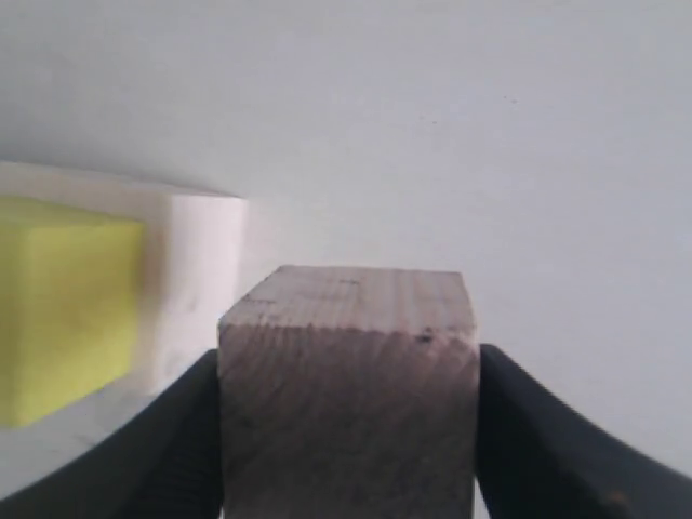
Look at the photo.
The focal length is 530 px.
[request] Range to the spot at pixel (384, 491)? Roughly is fine.
[reply] It's 101 mm away.
[request] Between the spot at pixel (333, 348) and the spot at pixel (147, 182), which is at greater depth?
[reply] The spot at pixel (147, 182) is deeper.
[request] The spot at pixel (264, 49) — depth? Roughly is fine.
[reply] The camera is 272 mm from the spot at pixel (264, 49).
